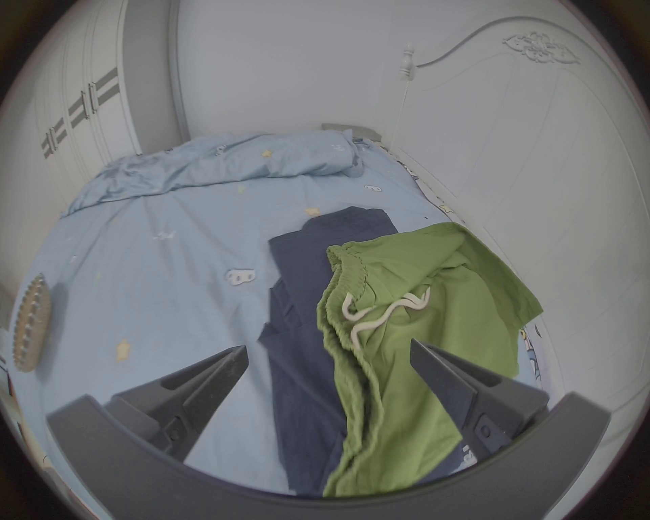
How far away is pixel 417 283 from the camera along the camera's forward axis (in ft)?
0.662

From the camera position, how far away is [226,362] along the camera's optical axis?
0.067 metres

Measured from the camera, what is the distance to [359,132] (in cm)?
103.2

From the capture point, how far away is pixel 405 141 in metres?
0.675

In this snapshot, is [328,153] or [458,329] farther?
[328,153]

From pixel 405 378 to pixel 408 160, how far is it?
82.2 centimetres

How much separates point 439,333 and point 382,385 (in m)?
0.094

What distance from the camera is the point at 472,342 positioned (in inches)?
5.96

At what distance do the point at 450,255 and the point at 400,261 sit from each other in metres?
0.114

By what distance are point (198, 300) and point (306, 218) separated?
0.250m

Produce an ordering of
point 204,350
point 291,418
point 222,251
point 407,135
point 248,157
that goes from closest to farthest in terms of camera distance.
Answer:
point 291,418 → point 204,350 → point 222,251 → point 248,157 → point 407,135

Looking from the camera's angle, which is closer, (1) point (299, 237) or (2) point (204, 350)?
(2) point (204, 350)

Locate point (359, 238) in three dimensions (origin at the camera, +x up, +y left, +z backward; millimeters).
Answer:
(40, -67, -322)

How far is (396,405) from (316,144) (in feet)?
2.141

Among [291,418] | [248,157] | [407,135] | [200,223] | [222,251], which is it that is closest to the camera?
[291,418]

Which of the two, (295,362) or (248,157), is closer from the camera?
(295,362)

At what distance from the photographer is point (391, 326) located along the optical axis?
0.643 ft

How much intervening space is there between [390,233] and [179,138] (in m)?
1.764

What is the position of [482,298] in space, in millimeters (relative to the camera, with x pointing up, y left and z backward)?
(-52, -219, -185)

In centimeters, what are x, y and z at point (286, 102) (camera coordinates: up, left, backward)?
(116.5, 27.0, -101.2)

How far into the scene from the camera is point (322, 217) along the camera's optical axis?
334mm

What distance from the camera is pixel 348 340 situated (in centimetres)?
15.5

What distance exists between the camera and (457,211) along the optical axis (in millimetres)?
456
